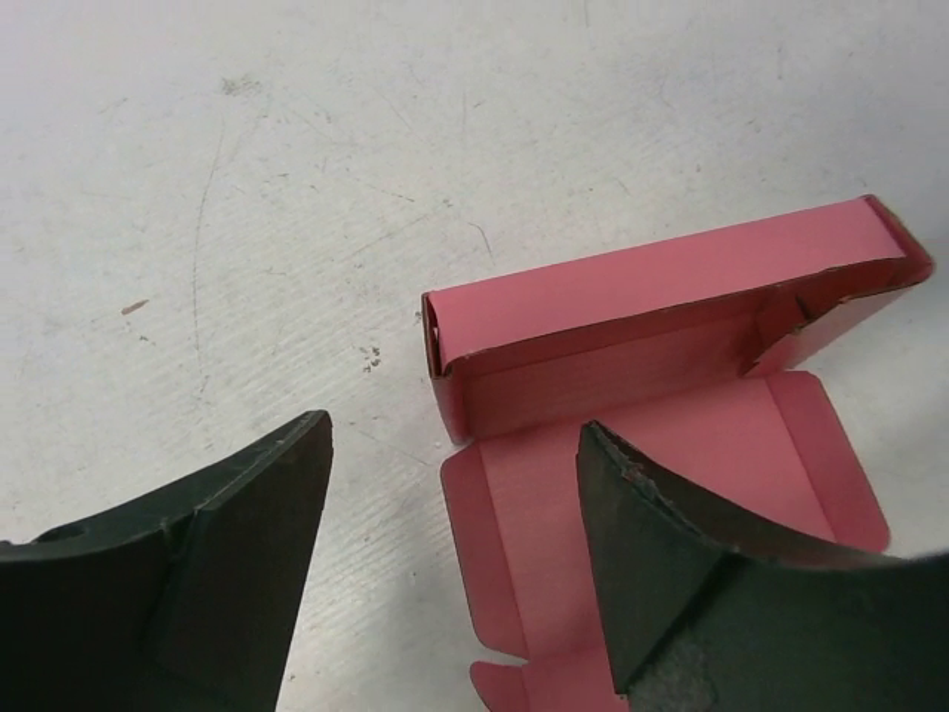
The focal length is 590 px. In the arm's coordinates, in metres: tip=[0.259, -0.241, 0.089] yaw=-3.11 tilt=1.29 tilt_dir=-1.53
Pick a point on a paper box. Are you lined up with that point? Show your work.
Paper box: at (687, 362)
Going straight down, the gripper lands at: (468, 488)
Gap right in the picture ≈ 0.081 m
Gap up in the picture ≈ 0.043 m
Picture right, in the arm's axes = (cos(yaw), sin(yaw)) = (cos(-3.11), sin(-3.11)) = (-1.000, -0.032)
Picture up, in the arm's axes = (-sin(yaw), cos(yaw)) = (0.032, -1.000)
Move = gap right × picture right + gap up × picture up = 0.081 × (-1.000, -0.032) + 0.043 × (0.032, -1.000) = (-0.080, -0.046) m
Target = tip + move = (0.259, -0.241) + (-0.080, -0.046) = (0.179, -0.287) m
Distance to move = √((-0.080)² + (-0.046)²) = 0.092 m
Lined up (within 0.02 m)? 0.092 ≥ 0.02, so no
